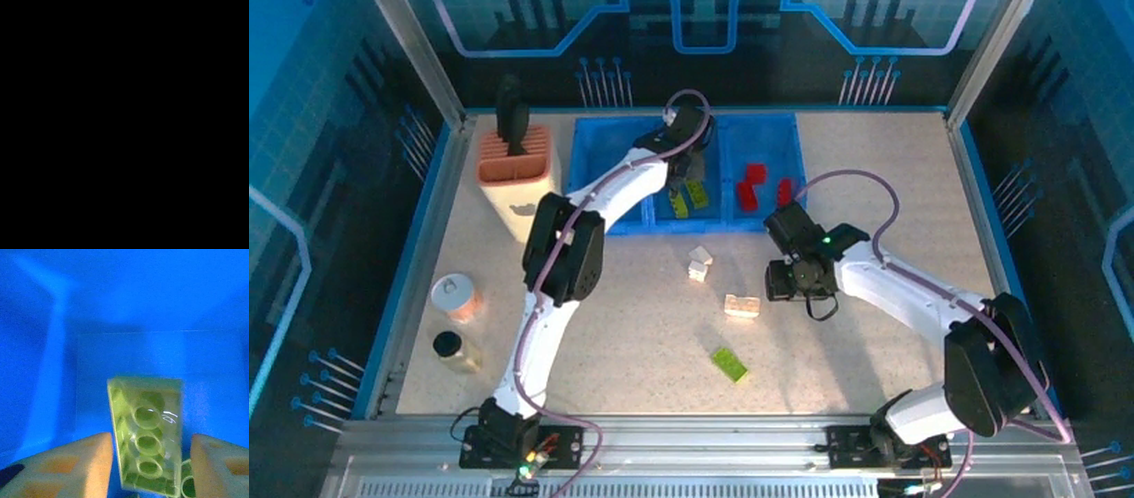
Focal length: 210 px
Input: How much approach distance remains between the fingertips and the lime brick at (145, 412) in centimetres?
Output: 0.7 cm
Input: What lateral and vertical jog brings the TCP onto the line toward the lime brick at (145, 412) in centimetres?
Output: left 0.2 cm and up 1.3 cm
